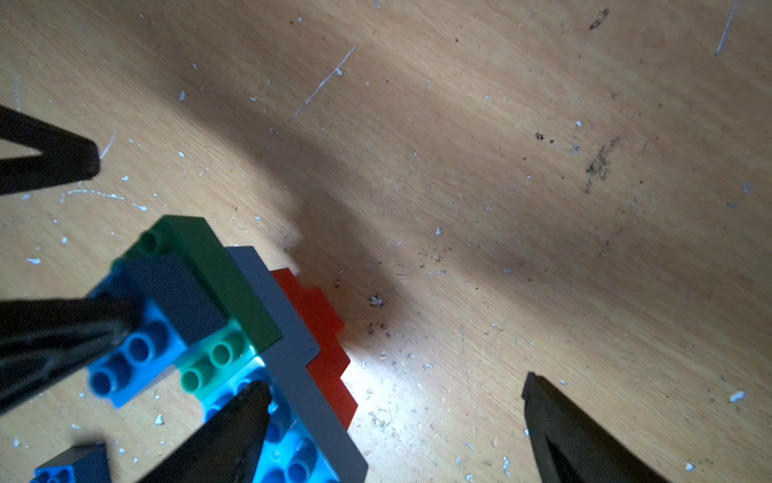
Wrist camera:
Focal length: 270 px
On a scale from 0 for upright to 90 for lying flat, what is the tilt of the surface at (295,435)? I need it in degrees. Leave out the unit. 84
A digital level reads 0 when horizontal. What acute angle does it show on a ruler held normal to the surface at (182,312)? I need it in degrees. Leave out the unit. 14
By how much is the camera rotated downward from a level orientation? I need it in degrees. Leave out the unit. 82
